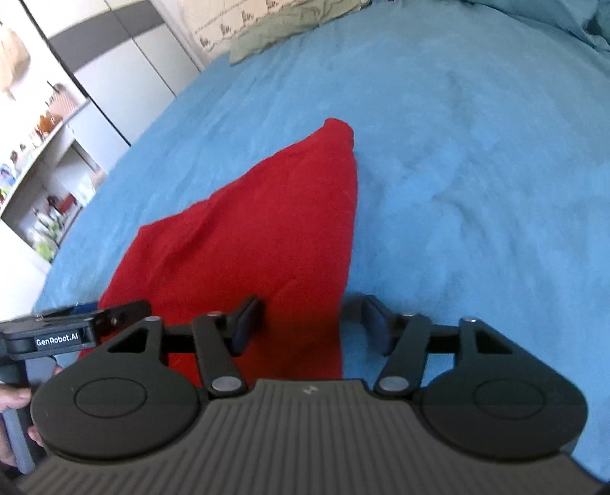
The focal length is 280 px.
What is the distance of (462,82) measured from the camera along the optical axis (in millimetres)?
223

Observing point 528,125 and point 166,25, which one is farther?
point 166,25

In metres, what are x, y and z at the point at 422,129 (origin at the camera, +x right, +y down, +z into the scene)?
(0.090, -0.088, 0.203)

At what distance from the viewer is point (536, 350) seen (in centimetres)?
8.2

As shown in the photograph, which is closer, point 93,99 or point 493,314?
point 493,314

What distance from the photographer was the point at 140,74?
3.467ft

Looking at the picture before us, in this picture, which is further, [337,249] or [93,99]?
[93,99]

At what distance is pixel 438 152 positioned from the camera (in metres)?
0.180

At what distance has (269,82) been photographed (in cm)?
50.3

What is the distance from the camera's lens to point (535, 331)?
8.7 centimetres

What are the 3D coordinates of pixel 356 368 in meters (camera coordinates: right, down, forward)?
(0.020, 0.055, 0.111)

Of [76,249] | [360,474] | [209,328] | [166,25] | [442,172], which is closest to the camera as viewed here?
[360,474]

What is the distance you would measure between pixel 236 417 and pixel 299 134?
27.7 centimetres

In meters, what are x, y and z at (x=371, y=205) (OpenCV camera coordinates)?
(0.038, -0.022, 0.175)

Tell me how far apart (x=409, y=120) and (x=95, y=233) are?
556 mm

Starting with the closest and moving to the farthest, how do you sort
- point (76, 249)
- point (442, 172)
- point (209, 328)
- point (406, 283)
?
point (209, 328) → point (406, 283) → point (442, 172) → point (76, 249)

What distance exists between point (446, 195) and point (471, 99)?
125 mm

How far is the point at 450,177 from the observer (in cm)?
16.1

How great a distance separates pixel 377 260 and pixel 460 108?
16.3cm

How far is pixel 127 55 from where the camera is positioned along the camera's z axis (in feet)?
3.145

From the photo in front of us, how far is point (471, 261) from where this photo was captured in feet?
0.402

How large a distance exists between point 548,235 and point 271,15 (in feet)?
4.165

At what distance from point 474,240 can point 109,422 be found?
0.158 m
